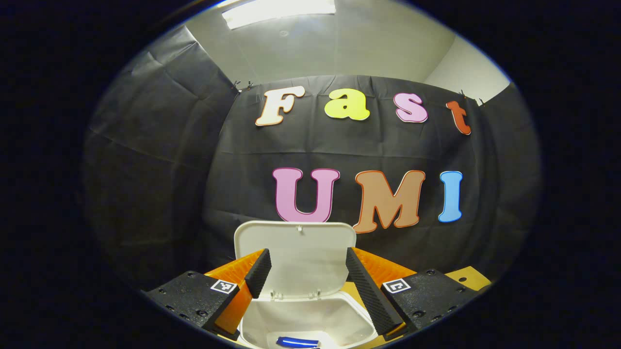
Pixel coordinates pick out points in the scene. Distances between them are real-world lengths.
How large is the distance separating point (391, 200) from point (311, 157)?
38.6 centimetres

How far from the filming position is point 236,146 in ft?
2.359

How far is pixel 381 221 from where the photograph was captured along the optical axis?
549 mm

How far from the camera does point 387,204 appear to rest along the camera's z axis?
0.545 m

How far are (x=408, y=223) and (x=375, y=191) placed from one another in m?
0.226

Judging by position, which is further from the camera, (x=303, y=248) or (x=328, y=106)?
(x=328, y=106)

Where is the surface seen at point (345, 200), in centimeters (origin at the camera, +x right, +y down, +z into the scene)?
(13.5, 10.9, 58.4)

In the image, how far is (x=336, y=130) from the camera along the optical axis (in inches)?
25.13

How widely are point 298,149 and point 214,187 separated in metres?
0.503

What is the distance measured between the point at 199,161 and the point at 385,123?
2.989 feet

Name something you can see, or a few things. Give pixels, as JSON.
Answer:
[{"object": "open bin", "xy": [310, 315]}]

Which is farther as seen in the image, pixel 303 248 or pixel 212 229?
pixel 212 229

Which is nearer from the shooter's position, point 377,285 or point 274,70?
point 377,285

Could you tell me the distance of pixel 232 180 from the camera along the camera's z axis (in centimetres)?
69.2

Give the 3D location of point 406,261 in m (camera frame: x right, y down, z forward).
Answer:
(0.446, 0.451, 0.507)

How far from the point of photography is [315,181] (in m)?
0.612

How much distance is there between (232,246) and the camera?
2.164 ft

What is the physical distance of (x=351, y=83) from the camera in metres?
0.691
